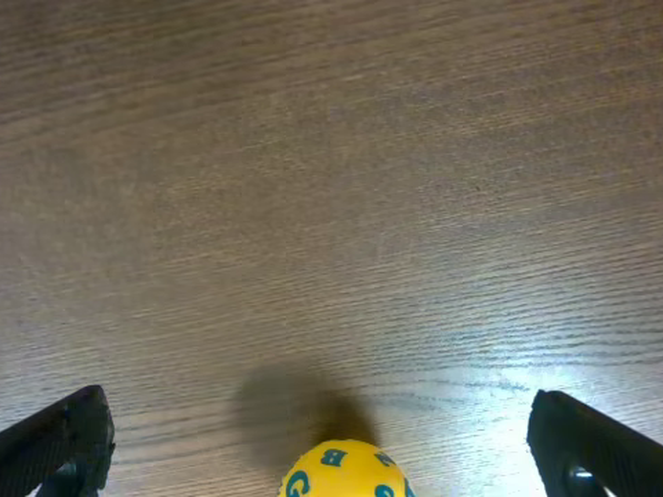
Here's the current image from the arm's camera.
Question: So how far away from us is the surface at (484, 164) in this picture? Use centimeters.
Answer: 21.2 cm.

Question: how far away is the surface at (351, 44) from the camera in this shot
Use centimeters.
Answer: 20.1 cm.

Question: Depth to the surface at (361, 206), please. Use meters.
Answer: 0.215 m.

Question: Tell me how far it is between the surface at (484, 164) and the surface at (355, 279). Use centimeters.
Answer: 8.2 cm.

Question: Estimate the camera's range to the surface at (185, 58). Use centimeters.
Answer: 20.0 cm.

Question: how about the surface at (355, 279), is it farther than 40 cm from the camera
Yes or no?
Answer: No.

